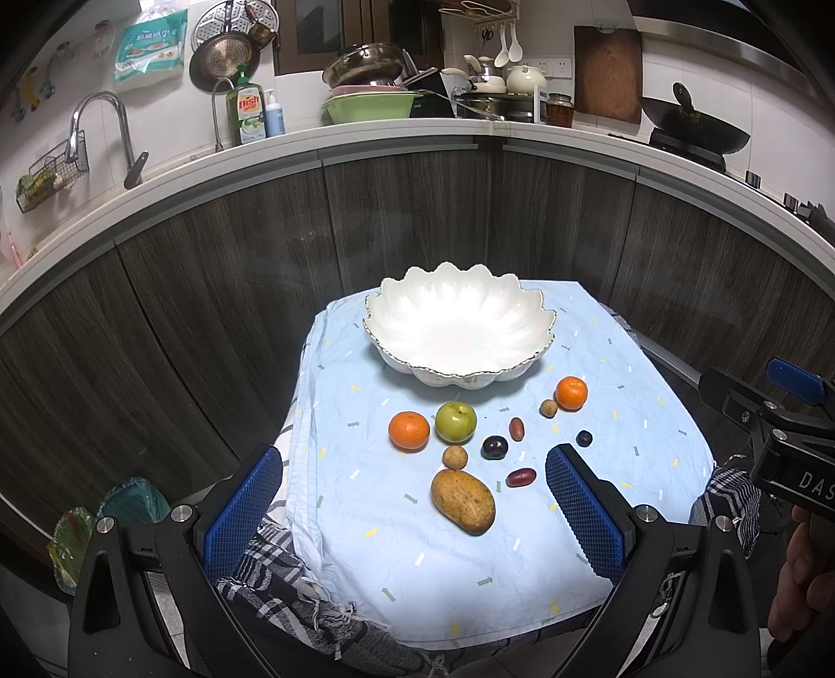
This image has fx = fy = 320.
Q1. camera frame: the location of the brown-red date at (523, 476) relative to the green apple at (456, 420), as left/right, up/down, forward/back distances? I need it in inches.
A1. right by 2.7 inches, then down by 2.3 inches, then back by 1.3 inches

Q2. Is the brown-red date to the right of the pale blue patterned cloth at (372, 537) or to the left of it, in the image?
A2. right

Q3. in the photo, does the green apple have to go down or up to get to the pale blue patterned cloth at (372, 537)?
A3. down

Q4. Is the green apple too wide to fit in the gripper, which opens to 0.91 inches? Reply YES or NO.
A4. YES

